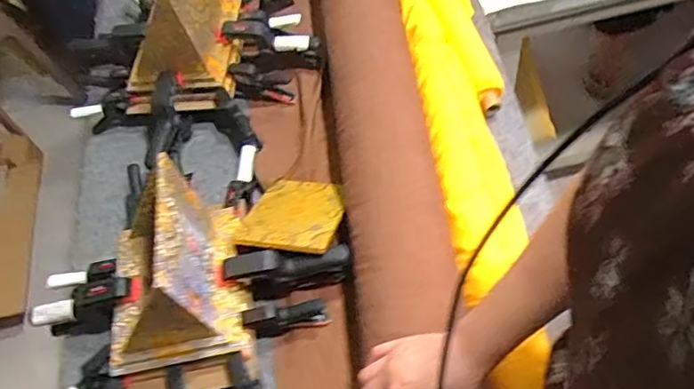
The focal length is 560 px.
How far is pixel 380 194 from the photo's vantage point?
70.5 cm

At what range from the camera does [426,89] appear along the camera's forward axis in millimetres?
834

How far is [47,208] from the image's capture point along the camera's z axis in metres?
1.849

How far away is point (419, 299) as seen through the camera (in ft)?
2.068

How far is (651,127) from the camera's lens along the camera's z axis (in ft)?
0.826

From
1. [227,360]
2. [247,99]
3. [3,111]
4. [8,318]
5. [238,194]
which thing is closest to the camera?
[227,360]

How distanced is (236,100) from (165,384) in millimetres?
453

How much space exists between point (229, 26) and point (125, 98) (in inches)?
8.43

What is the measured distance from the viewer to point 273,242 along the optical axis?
716 millimetres

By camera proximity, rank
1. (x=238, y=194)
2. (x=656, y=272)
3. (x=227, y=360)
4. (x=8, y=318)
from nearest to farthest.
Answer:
(x=656, y=272) → (x=227, y=360) → (x=238, y=194) → (x=8, y=318)

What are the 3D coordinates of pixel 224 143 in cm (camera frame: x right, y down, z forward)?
(-20.1, -8.4, 91.9)

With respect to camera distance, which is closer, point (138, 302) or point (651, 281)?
point (651, 281)

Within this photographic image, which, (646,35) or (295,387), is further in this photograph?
(646,35)

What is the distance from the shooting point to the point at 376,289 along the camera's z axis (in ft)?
2.137

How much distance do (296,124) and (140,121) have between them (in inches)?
10.51

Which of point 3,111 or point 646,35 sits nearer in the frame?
point 646,35

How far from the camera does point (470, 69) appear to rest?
86.0 centimetres

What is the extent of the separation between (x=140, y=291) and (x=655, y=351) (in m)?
0.638

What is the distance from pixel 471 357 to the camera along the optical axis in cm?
50.4

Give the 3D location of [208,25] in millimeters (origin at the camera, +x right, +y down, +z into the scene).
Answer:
(-218, -268, 884)

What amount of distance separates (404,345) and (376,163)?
0.839ft

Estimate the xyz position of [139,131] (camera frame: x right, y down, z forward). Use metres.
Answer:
(-0.360, -0.109, 0.969)

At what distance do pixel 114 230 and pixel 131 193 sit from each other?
6.6cm
